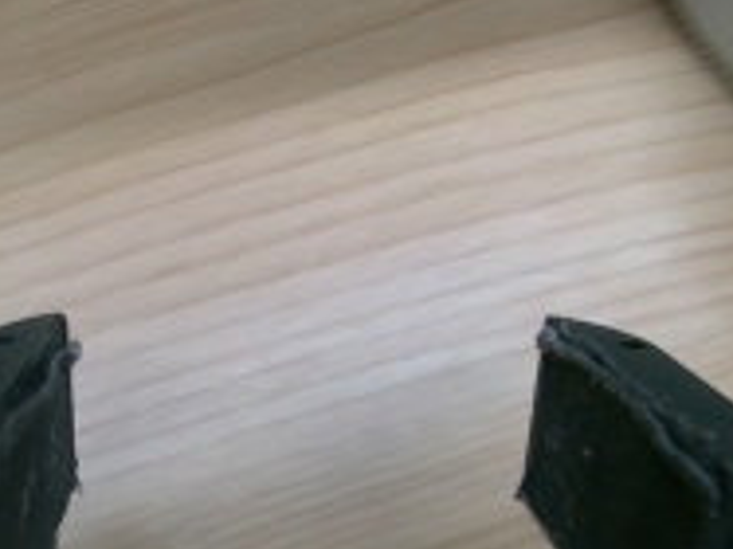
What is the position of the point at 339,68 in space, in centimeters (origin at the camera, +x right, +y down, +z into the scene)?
(-0.6, -3.9, 16.8)

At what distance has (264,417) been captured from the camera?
129 millimetres

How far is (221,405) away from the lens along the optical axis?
0.128 metres

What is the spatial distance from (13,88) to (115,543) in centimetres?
8.9

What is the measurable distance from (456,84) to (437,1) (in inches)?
0.88

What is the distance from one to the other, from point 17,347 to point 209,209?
6.5cm

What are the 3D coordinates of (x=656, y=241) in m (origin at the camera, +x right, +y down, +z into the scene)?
(0.049, -0.005, 0.158)

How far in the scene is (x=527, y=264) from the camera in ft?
0.496

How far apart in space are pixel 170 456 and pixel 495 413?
5.1cm

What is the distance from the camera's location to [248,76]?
16.4 cm

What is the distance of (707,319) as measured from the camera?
15.1 centimetres

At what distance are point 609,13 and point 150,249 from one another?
0.108 meters

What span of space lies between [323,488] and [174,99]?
0.257 ft

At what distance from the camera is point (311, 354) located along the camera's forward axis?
0.445 ft

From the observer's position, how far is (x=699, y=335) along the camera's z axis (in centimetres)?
14.9

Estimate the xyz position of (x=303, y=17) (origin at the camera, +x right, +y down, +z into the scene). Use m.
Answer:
(-0.013, -0.051, 0.174)

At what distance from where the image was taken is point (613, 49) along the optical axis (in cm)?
18.1

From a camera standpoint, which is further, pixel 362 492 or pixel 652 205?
pixel 652 205

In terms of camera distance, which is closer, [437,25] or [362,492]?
[362,492]

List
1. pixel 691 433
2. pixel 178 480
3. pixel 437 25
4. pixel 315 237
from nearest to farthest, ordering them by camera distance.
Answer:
pixel 691 433 < pixel 178 480 < pixel 315 237 < pixel 437 25

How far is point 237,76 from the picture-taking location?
16.3 centimetres

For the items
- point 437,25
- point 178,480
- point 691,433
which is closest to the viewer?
point 691,433

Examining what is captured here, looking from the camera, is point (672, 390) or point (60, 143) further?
point (60, 143)
